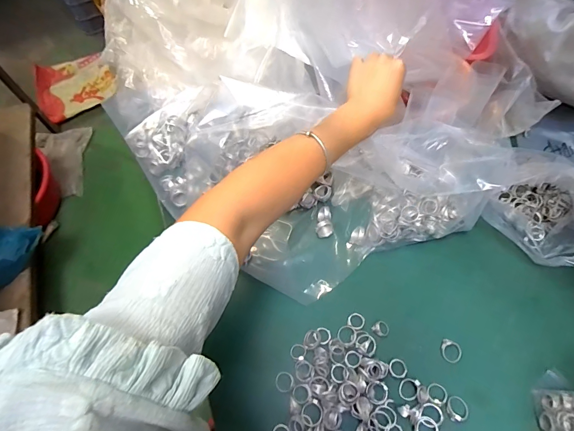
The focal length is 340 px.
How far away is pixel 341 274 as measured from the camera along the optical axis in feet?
1.644

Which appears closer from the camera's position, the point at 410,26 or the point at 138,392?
the point at 138,392

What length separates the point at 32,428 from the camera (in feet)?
0.500

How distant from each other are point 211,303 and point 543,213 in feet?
1.690

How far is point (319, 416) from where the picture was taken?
0.409 metres

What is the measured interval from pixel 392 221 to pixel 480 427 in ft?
0.880

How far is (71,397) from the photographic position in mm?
158

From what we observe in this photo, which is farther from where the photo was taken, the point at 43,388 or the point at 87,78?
the point at 87,78

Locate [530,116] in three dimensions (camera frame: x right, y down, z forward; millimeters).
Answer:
(434, -176, 606)

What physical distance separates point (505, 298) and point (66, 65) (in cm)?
205.4

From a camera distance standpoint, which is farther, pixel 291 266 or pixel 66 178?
pixel 66 178

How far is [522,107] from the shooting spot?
61.0cm

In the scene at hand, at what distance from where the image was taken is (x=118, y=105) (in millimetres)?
630

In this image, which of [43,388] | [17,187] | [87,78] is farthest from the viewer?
[87,78]

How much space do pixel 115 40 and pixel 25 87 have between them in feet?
4.900

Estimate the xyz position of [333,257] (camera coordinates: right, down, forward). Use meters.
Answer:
(0.070, 0.063, 0.513)

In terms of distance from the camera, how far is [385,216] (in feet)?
1.606

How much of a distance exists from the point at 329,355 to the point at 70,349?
1.101 feet

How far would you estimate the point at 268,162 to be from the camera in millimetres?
345

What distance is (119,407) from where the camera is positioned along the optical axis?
17.3 cm

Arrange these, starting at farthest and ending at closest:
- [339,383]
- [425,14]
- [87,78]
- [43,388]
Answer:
[87,78]
[425,14]
[339,383]
[43,388]

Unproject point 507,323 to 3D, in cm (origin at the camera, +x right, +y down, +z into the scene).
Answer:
(30.0, 14.6, 46.2)

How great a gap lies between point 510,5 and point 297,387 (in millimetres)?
764
